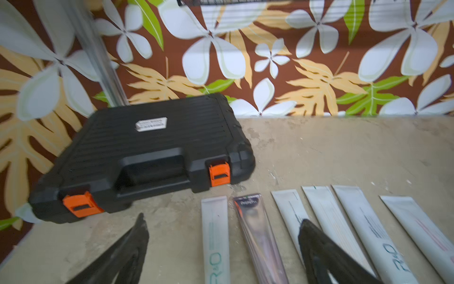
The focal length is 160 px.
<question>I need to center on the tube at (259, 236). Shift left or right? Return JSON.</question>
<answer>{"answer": "right"}</answer>
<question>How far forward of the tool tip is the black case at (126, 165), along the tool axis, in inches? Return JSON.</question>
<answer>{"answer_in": 6.7}</answer>
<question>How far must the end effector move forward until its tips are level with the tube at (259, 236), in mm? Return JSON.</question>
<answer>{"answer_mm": 94}</answer>
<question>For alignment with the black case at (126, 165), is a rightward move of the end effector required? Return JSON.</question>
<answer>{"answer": false}</answer>
